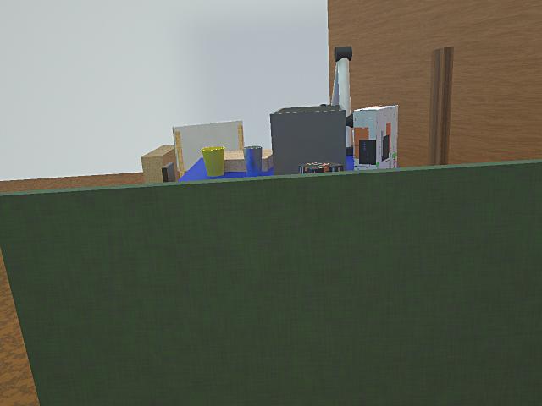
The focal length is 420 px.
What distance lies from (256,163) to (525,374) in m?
0.959

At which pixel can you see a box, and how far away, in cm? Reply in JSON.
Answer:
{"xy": [375, 137], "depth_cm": 106.7}

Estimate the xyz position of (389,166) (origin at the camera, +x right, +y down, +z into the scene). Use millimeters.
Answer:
(333, -104, 1181)

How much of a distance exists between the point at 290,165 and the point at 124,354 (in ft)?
2.334

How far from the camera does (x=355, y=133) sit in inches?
43.05

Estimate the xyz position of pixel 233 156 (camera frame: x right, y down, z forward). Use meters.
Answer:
(-0.142, -0.173, 1.572)

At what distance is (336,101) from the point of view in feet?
6.086

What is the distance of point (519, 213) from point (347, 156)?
1.213 m

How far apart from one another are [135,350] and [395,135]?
921 millimetres

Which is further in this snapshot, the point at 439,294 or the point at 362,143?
the point at 362,143

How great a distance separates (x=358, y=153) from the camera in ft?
3.618

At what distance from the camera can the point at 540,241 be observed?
52.3cm

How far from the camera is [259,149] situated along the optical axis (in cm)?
136.0

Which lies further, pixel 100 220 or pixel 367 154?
pixel 367 154

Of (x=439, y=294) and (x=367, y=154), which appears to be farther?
(x=367, y=154)

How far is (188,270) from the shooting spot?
533 mm

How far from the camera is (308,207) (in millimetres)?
511

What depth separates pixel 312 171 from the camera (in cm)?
84.0

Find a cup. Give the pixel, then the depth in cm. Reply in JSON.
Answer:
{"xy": [253, 160], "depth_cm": 136.2}
